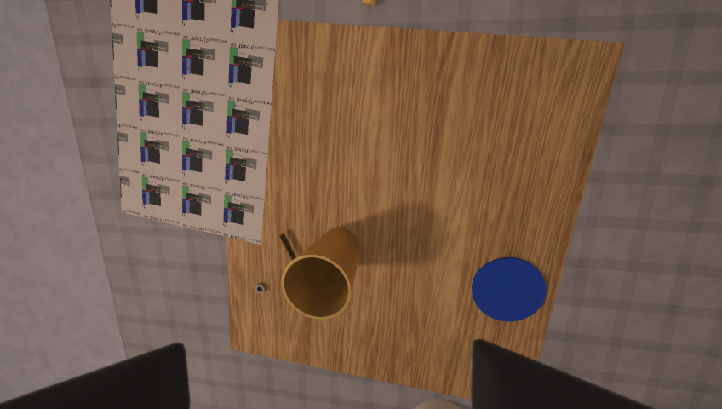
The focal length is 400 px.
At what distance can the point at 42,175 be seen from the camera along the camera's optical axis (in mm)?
1507

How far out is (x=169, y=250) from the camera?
0.568 metres

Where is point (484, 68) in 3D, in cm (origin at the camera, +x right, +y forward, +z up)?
(12.8, 41.6, 14.1)

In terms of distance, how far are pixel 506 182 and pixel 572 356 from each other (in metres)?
0.240

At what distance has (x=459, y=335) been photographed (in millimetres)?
517

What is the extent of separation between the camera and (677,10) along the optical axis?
1.214ft

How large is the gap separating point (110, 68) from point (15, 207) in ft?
4.981

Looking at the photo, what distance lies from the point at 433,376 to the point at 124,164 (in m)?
0.506

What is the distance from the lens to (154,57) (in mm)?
483

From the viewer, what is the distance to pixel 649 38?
0.381 meters

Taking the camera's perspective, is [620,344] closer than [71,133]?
Yes

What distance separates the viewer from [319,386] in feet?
1.933

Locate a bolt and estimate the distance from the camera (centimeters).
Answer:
(287, 246), 51.3 centimeters

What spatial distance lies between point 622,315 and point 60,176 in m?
1.775

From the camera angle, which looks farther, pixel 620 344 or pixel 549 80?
pixel 620 344

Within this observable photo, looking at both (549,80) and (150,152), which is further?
(150,152)

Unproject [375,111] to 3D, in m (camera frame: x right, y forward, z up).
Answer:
(0.017, 0.451, 0.105)

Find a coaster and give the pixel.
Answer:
(508, 289)

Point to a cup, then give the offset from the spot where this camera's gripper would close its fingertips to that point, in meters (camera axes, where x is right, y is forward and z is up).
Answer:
(321,278), offset (-0.040, 0.384, -0.047)

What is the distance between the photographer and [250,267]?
0.549 metres

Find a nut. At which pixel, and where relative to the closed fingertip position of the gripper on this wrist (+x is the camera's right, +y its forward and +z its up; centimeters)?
[259,289], offset (-13.3, 45.5, -7.6)
